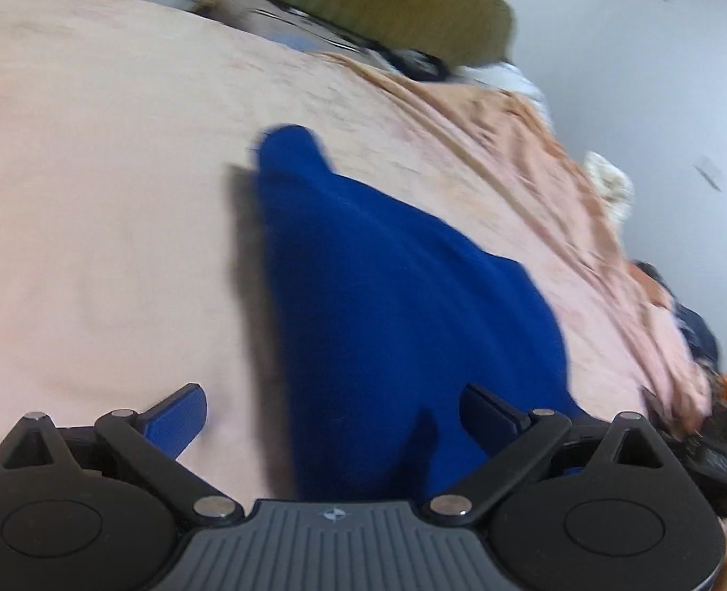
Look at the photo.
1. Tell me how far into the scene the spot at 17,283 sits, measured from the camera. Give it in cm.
11.6cm.
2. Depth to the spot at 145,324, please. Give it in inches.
5.8in.
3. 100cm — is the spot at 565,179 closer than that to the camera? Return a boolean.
True
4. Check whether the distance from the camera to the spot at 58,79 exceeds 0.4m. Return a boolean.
False
